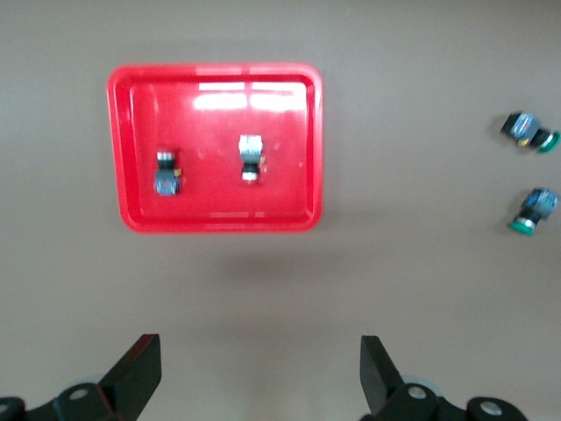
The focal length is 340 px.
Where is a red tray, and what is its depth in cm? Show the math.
Pixel: (191, 110)
Edge pixels: (113, 149), (321, 146)
Apparent size = √((321 − 113)² + (149 − 146)²) = 208 px
Actual size ≈ 32.9 cm
Distance from the camera = focal length × actual size ÷ apparent size = 340 × 32.9 ÷ 208 = 53.8 cm
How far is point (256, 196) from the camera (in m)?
0.58
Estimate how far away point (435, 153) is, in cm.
56.8
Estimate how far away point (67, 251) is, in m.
0.60
